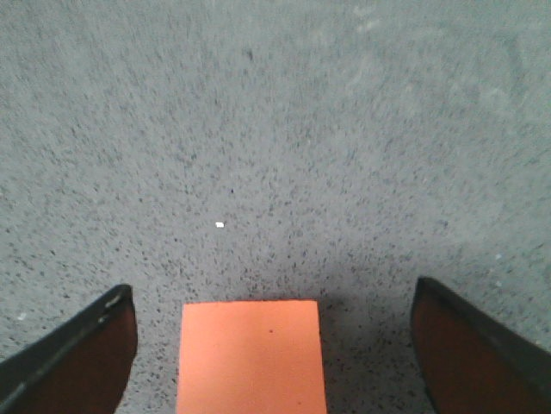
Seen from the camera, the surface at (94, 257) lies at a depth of 26.1 centimetres.
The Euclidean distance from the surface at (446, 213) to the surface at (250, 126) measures 15.1 centimetres.
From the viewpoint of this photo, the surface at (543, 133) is 32.4 centimetres away.
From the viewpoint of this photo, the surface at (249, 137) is 31.2 centimetres away.
